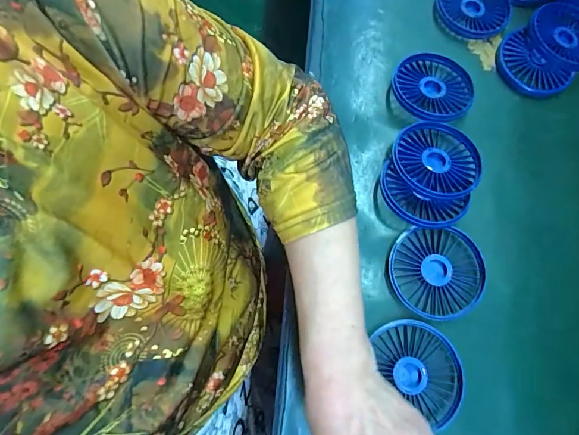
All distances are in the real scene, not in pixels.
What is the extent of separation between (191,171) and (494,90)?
0.35 meters

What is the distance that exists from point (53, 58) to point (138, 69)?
3.7 centimetres

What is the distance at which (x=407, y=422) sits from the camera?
22.9 cm

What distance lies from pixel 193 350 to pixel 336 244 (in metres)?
0.13

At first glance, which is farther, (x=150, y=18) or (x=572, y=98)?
(x=572, y=98)

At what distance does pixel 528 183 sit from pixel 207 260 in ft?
1.10

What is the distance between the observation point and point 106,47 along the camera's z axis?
0.18m

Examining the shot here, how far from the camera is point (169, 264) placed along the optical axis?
0.24m

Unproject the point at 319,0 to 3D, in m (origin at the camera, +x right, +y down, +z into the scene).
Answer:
(0.036, -0.253, 0.410)

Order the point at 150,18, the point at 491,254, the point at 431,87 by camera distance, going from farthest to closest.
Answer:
1. the point at 431,87
2. the point at 491,254
3. the point at 150,18

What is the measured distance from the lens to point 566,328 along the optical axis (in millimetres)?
315

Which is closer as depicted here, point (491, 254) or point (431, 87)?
point (491, 254)

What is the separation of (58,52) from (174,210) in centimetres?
10.3

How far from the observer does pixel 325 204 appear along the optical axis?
25.9 centimetres

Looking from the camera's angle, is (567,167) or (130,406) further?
(567,167)

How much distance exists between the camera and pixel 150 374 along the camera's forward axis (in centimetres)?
24.1

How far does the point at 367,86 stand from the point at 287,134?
0.559 ft

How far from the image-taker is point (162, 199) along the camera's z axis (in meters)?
0.23

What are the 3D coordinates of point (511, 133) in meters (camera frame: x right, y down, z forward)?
(0.248, -0.093, 0.368)

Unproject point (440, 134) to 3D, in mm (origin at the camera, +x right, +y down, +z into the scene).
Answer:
(159, -87, 355)

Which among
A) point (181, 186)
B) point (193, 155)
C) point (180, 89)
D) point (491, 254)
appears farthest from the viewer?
point (491, 254)

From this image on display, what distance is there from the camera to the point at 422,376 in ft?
0.94

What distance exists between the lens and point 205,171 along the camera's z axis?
0.28 metres
